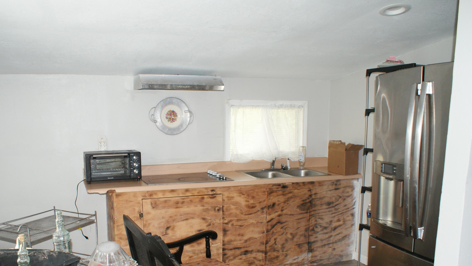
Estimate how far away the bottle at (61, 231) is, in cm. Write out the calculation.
Edges: (60, 210), (61, 251)
Real size ≈ 20.4 cm
Size in pixels = sqrt((61 - 60)^2 + (251 - 210)^2) = 41 px
Focal length ≈ 400 px
Depth = focal length * real size / size in pixels = 400 * 20.4 / 41 = 199.0 cm
